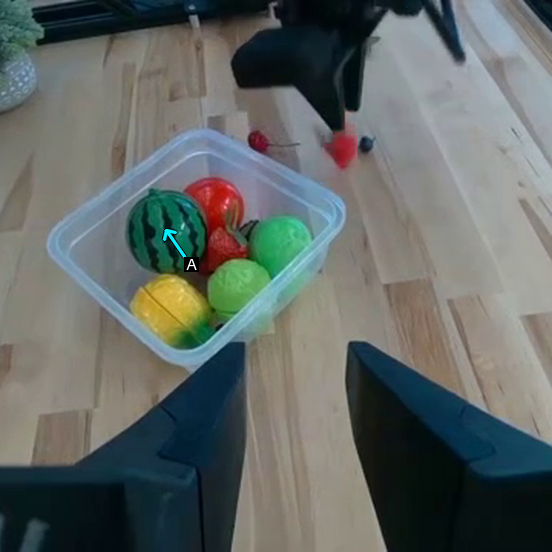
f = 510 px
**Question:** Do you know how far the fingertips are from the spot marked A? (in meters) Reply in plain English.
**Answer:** From the end effector fingertips to the spot marked A it is 0.278 m.

